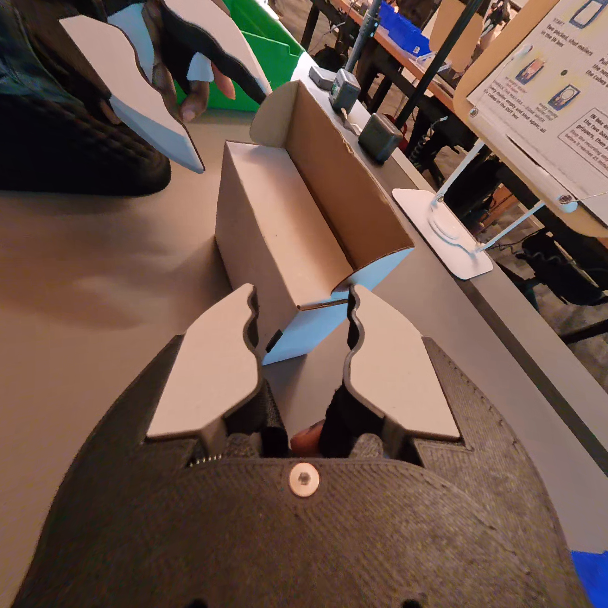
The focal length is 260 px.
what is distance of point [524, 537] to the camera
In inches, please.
approx. 1.8 in
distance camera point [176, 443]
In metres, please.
approx. 0.060 m
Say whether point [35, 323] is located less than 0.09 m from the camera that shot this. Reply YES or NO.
NO
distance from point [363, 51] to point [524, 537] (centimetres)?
approx. 284.6 cm
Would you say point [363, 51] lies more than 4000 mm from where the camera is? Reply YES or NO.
NO
